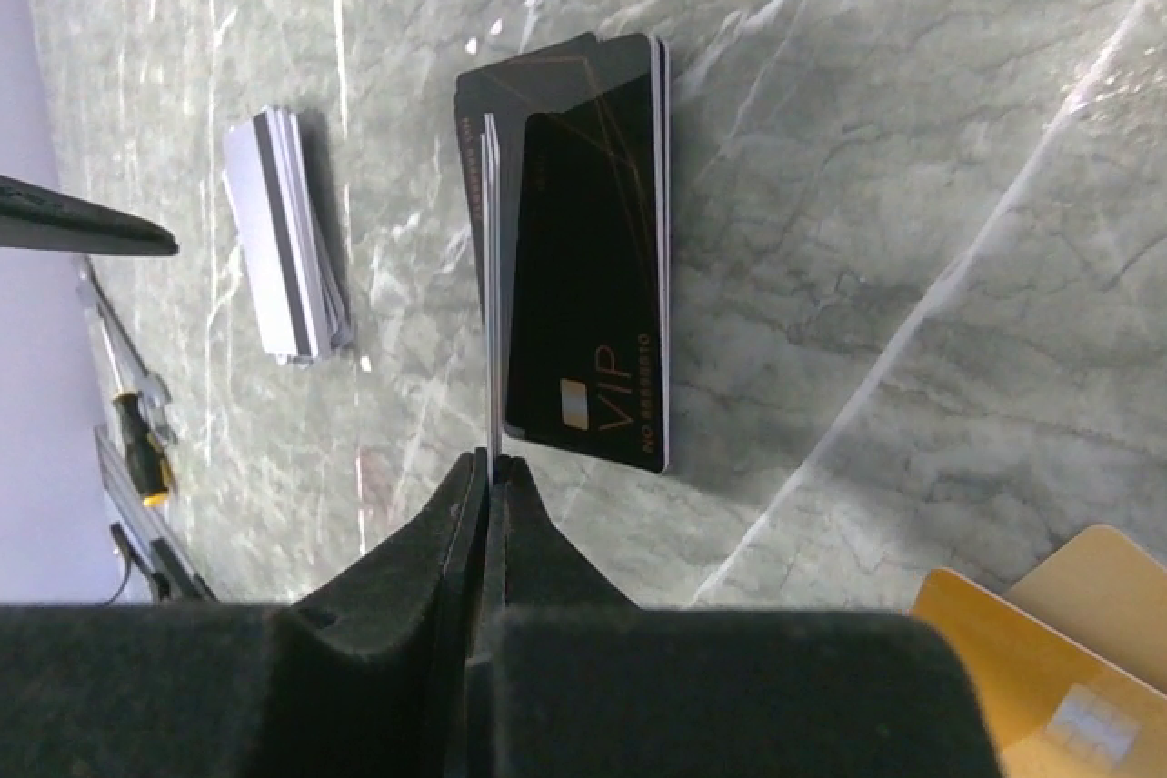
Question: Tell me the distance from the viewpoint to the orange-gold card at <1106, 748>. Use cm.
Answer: About 10.8 centimetres

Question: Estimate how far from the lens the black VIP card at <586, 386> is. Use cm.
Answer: About 17.3 centimetres

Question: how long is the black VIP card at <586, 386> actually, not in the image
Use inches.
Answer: About 3.0 inches

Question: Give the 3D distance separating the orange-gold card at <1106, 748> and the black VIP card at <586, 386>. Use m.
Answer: About 0.105 metres

